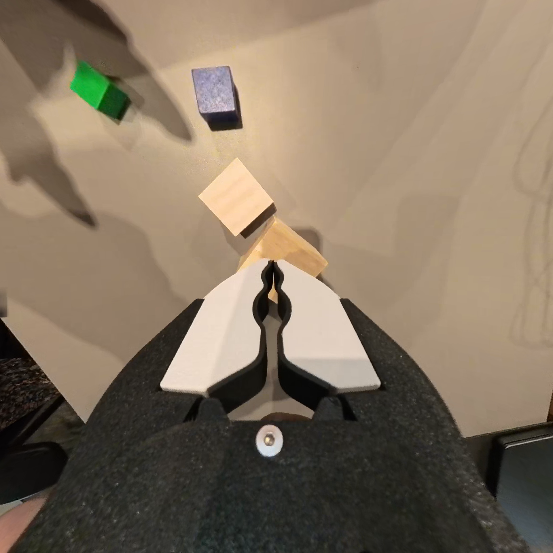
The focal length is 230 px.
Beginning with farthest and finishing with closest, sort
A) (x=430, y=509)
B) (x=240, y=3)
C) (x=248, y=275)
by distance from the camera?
(x=240, y=3) > (x=248, y=275) > (x=430, y=509)

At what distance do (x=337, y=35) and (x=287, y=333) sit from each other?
216 mm

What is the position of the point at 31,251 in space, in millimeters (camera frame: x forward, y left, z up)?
(208, 220, 22)

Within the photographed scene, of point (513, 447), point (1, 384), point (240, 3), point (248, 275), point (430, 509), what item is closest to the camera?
point (430, 509)

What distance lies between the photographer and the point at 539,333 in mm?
270

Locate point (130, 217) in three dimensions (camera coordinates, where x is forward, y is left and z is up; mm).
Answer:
(203, 128, 52)

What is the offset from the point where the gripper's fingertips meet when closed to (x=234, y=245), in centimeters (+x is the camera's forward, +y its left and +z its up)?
(7.3, 3.7, 2.0)

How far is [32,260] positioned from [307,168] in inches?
10.28

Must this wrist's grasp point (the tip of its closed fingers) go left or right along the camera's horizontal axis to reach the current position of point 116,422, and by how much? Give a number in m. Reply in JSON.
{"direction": "left", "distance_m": 0.037}

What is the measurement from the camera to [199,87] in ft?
0.505

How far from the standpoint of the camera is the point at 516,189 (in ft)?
0.696

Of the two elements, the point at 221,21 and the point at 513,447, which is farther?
the point at 513,447

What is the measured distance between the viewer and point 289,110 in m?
0.182

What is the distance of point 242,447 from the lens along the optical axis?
4.9 centimetres

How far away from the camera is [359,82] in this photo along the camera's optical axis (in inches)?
7.01

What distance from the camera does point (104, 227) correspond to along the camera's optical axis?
0.205 m

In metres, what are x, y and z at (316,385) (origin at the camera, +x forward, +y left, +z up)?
(0.065, -0.011, -0.031)

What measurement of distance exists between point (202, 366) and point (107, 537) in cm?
3.5

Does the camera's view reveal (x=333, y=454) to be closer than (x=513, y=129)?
Yes

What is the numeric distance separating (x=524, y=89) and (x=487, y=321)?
0.217 m

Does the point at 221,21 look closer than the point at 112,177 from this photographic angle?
Yes

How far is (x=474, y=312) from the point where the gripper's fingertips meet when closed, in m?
0.252

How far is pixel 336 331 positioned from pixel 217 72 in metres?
0.178

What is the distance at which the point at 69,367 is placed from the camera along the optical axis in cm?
25.2

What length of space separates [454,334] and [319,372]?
277 mm

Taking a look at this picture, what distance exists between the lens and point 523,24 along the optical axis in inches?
6.71

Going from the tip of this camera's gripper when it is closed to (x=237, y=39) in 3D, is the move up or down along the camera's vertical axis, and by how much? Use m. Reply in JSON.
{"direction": "up", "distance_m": 0.160}
